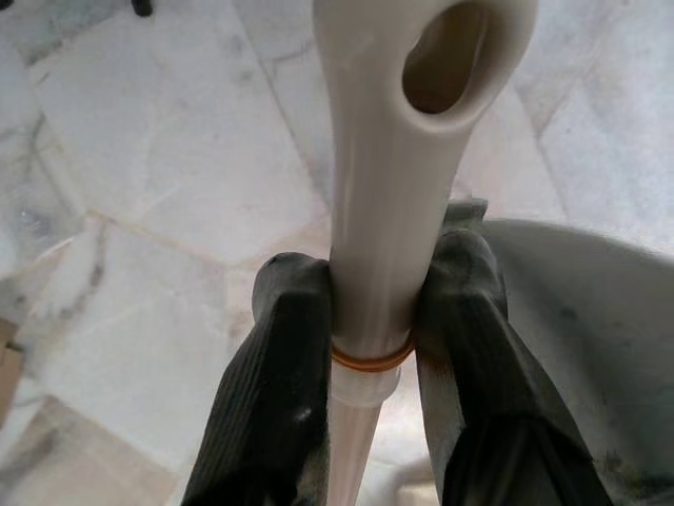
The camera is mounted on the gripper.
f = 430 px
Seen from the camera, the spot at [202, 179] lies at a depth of 24.2 inches.
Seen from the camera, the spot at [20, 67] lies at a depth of 24.3 inches.
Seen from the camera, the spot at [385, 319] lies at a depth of 3.6 inches.
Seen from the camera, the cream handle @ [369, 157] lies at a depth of 2.5 inches.
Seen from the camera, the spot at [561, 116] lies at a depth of 23.3 inches.
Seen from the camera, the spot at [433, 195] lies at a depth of 2.8 inches.
